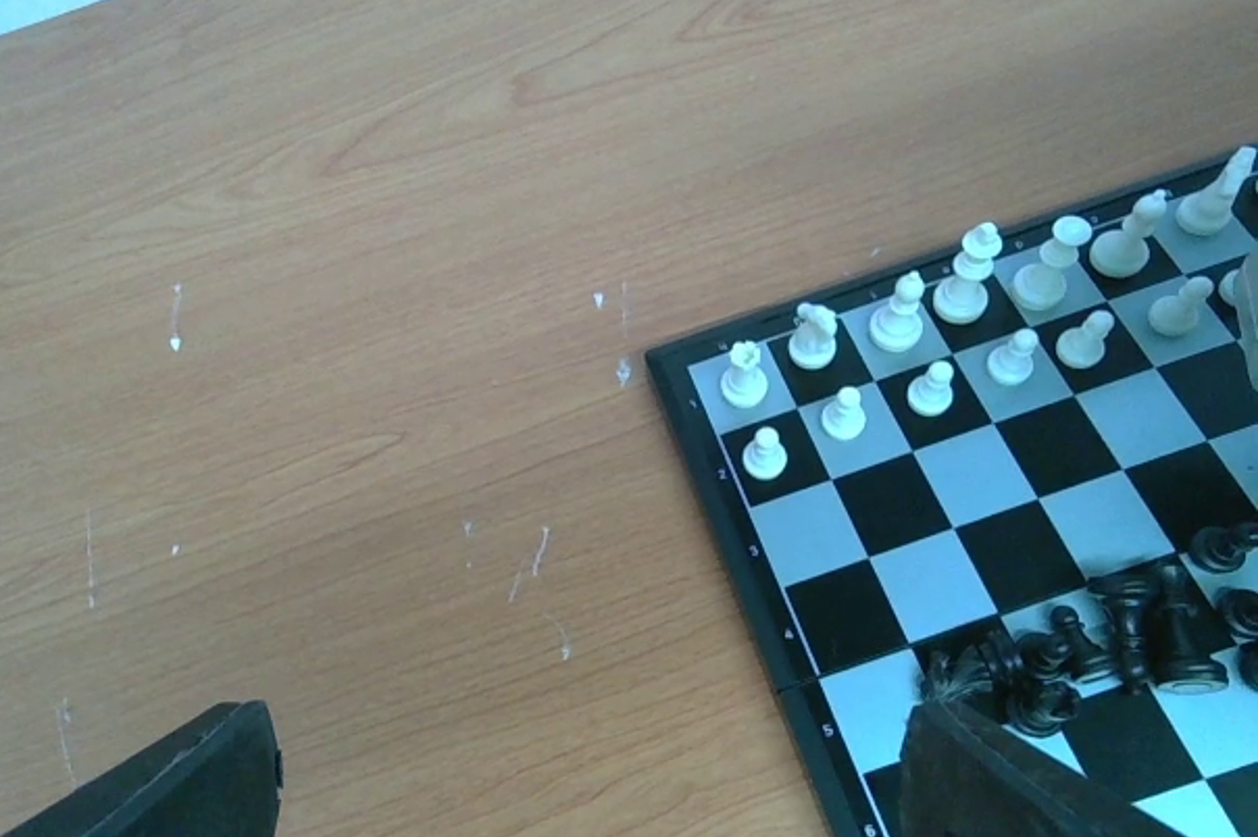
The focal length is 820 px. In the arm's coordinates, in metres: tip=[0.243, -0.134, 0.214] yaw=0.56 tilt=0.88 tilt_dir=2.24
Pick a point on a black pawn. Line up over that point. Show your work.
Black pawn: at (1088, 663)
Spot straight below the gripper: (668, 808)
Error right in the picture ~ 0.131 m
Error up in the picture ~ 0.040 m
Picture right, in the arm's axes = (cos(yaw), sin(yaw)) = (cos(0.56), sin(0.56)) = (0.847, 0.531)
Picture up, in the arm's axes = (-sin(yaw), cos(yaw)) = (-0.531, 0.847)
Move = error right * picture right + error up * picture up = 0.131 * (0.847, 0.531) + 0.040 * (-0.531, 0.847) = (0.090, 0.103) m
Goal = tip + move = (0.243, -0.134) + (0.090, 0.103) = (0.333, -0.031) m
Distance to move = sqrt(0.090**2 + 0.103**2) = 0.137 m
Lined up before the move (within 0.02 m)? 0.137 >= 0.02, so no
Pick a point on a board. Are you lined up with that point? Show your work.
Board: at (904, 540)
Spot straight below the gripper: (668, 808)
Error right in the picture ~ 0.087 m
Error up in the picture ~ 0.086 m
Picture right, in the arm's axes = (cos(yaw), sin(yaw)) = (cos(0.56), sin(0.56)) = (0.847, 0.531)
Picture up, in the arm's axes = (-sin(yaw), cos(yaw)) = (-0.531, 0.847)
Move = error right * picture right + error up * picture up = 0.087 * (0.847, 0.531) + 0.086 * (-0.531, 0.847) = (0.028, 0.119) m
Goal = tip + move = (0.243, -0.134) + (0.028, 0.119) = (0.271, -0.015) m
Distance to move = sqrt(0.028**2 + 0.119**2) = 0.122 m
Lined up (within 0.02 m)? 0.122 >= 0.02, so no
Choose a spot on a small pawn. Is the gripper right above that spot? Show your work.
Small pawn: at (1171, 315)
Spot straight below the gripper: (668, 808)
Error right in the picture ~ 0.192 m
Error up in the picture ~ 0.164 m
Picture right, in the arm's axes = (cos(yaw), sin(yaw)) = (cos(0.56), sin(0.56)) = (0.847, 0.531)
Picture up, in the arm's axes = (-sin(yaw), cos(yaw)) = (-0.531, 0.847)
Move = error right * picture right + error up * picture up = 0.192 * (0.847, 0.531) + 0.164 * (-0.531, 0.847) = (0.076, 0.241) m
Goal = tip + move = (0.243, -0.134) + (0.076, 0.241) = (0.319, 0.107) m
Distance to move = sqrt(0.076**2 + 0.241**2) = 0.253 m
Lined up (within 0.02 m)? 0.253 >= 0.02, so no
